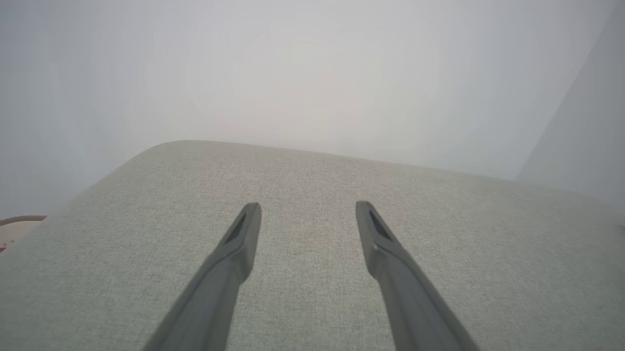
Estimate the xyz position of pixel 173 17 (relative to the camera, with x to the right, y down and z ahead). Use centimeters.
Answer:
(-33.0, -40.1, 54.5)

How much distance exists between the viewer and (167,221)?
0.276 metres

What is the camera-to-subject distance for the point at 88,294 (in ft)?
0.637

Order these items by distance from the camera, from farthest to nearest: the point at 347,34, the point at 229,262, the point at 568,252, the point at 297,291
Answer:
the point at 347,34 > the point at 568,252 > the point at 297,291 > the point at 229,262

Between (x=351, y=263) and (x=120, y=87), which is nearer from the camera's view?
(x=351, y=263)

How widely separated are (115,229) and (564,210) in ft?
2.307

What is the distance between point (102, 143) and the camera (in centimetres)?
70.9

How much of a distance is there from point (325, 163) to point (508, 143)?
611 mm

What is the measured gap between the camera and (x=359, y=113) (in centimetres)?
65.6

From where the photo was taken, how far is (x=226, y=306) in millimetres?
69

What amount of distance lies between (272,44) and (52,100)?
655 millimetres

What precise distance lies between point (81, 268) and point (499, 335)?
393mm

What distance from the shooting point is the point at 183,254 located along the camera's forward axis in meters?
0.239

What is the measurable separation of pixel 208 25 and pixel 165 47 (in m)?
0.127

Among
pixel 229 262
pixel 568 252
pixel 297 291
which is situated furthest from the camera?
pixel 568 252

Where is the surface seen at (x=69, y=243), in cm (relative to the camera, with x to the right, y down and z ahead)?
(-25.8, 6.0, 23.9)

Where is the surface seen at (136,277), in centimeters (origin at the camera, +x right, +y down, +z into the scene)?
(-16.2, 8.3, 21.3)

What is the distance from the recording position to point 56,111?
647 millimetres

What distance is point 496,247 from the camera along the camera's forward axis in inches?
11.73

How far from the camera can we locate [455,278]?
0.254m

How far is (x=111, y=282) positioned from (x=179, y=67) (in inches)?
22.89

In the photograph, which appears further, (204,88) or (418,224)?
(204,88)

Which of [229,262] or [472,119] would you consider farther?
[472,119]
